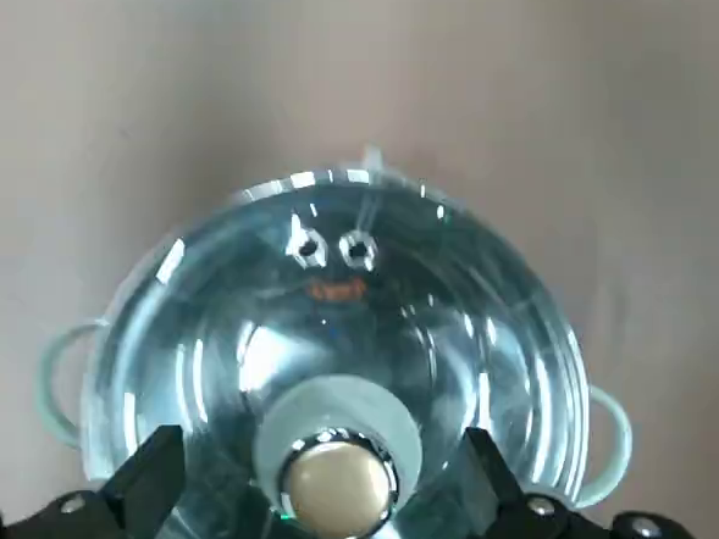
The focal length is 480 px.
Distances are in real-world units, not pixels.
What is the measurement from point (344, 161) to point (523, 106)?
0.135 metres

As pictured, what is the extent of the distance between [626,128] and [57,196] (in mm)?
417

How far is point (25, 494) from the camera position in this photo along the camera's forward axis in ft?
1.140

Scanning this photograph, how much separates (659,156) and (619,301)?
0.111 meters

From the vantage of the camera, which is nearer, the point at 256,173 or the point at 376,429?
the point at 376,429

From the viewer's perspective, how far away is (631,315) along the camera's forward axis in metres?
0.360

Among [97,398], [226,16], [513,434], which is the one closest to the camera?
[97,398]

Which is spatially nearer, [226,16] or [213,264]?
[213,264]

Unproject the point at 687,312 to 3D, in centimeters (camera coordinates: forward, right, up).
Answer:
(36.1, 25.0, -3.3)

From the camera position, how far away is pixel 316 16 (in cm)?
33.7

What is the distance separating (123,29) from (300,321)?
0.256m

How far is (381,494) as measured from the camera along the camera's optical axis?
0.152m

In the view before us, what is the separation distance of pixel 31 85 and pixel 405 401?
1.102ft

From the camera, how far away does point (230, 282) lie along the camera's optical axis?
0.756 feet

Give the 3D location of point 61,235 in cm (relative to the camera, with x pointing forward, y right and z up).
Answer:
(33.8, -21.6, 2.4)

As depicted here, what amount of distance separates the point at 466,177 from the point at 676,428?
10.07 inches

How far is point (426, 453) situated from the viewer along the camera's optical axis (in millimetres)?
235

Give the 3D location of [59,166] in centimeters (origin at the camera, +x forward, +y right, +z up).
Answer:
(33.5, -21.6, 7.4)

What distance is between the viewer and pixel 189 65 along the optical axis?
0.335 metres

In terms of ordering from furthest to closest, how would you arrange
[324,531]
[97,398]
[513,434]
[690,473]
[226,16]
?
[690,473] > [226,16] > [513,434] > [97,398] > [324,531]

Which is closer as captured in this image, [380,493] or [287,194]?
[380,493]

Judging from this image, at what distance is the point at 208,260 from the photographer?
22.3 centimetres

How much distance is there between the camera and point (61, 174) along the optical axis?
0.336 meters
